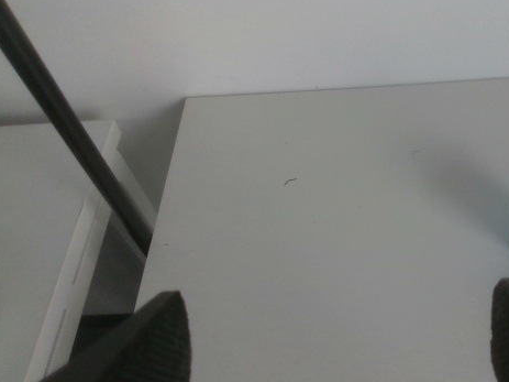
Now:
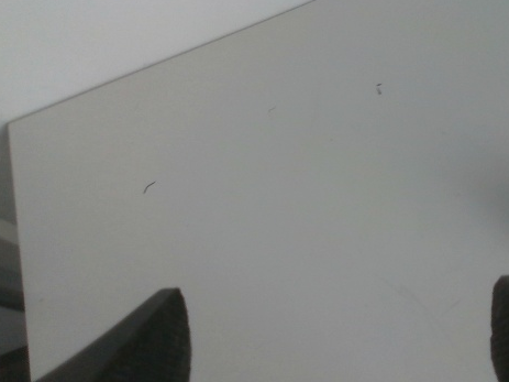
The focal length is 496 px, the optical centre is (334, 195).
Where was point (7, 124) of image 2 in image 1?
[185, 98]
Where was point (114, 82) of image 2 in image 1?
[284, 94]
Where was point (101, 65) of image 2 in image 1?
[283, 76]
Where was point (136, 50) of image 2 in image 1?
[316, 73]
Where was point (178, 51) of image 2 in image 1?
[346, 86]
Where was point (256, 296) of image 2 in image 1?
[364, 303]
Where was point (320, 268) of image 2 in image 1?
[429, 298]
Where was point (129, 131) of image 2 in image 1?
[286, 134]
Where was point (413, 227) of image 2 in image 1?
out of view
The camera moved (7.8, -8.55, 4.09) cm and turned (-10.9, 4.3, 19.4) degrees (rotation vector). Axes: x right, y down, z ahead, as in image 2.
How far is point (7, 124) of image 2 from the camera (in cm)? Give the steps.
In image 1: (185, 98)
Lens distortion: small
Corrected for the turn = (185, 98) rotated by (10.9, -4.3, -19.4) degrees = (93, 60)
Shift in x = 93 - 7 = 86 px
Pixels from centre = 93 - 334 = -241 px
Depth = (focal length * move right - pixels from centre * move ahead) / shift = (496 * 7.8 - (-241) * 4.09) / 86 = (3868.8 - (-985.69)) / 86 = 4854.49 / 86 = 56.4 cm
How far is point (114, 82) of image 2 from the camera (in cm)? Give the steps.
In image 1: (284, 94)
Lens distortion: small
Corrected for the turn = (284, 94) rotated by (10.9, -4.3, -19.4) degrees = (193, 21)
Shift in x = 193 - 114 = 79 px
Pixels from centre = 193 - 334 = -141 px
Depth = (focal length * move right - pixels from centre * move ahead) / shift = (496 * 7.8 - (-141) * 4.09) / 79 = (3868.8 - (-576.69)) / 79 = 4445.49 / 79 = 56.3 cm
